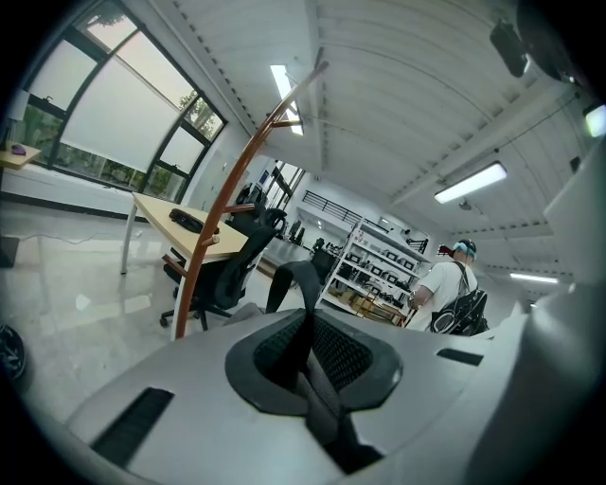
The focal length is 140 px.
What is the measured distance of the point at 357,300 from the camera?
2.331 metres

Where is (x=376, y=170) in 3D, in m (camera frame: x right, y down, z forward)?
(1.255, -1.256, 2.241)

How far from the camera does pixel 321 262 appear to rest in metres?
2.756

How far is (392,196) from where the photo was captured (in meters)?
2.735

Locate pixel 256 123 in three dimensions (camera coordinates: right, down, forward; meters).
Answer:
(-1.042, -2.462, 2.421)

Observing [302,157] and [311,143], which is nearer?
[311,143]

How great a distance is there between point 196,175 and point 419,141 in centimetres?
360.2

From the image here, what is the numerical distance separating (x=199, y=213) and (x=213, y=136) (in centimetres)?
218.8

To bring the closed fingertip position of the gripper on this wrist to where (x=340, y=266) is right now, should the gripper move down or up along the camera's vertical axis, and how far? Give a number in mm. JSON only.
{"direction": "down", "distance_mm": 418}

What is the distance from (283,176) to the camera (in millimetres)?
4037

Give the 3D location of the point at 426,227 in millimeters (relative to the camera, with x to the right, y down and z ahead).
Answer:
(2671, -282, 2606)

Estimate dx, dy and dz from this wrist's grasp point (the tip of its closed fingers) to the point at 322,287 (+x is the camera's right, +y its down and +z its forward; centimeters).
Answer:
(29.1, 78.9, 236.6)

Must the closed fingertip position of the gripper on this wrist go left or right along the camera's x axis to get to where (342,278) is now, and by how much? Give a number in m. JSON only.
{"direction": "right", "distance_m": 0.661}

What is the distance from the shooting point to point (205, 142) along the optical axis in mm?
2103

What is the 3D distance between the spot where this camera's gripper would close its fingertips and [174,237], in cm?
75.9

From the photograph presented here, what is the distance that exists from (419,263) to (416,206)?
124.1 cm

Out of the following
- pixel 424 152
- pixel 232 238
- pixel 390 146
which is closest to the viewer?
pixel 232 238

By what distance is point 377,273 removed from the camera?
7.916ft

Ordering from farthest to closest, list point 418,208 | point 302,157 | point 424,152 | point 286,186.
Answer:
point 286,186 → point 302,157 → point 418,208 → point 424,152

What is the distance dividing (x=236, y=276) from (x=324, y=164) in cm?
280.4

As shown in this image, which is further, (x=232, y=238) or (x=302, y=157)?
(x=302, y=157)

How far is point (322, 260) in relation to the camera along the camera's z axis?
277.4 centimetres

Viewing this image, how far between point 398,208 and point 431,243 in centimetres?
110.7

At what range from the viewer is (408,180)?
6.479 feet

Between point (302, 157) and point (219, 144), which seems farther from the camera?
point (302, 157)

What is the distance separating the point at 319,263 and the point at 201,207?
7.970 feet

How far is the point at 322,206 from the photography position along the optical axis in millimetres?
4001
